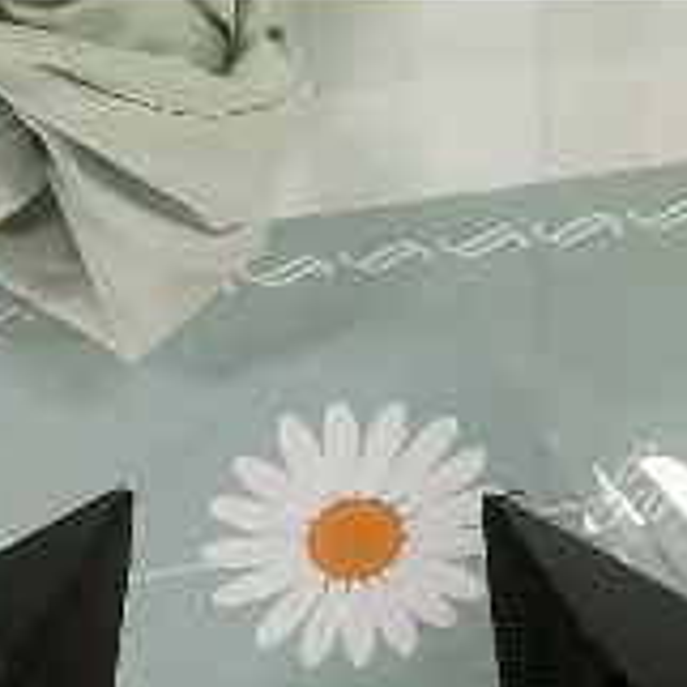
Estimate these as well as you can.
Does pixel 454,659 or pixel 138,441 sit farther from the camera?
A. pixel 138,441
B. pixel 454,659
B
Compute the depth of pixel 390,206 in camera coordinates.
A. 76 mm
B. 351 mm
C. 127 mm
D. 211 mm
B
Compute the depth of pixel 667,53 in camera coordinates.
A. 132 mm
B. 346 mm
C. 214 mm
B
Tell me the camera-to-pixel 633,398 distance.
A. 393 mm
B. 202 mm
A
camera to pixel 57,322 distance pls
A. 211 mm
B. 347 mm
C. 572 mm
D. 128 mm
B
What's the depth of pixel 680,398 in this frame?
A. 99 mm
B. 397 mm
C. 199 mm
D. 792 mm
B
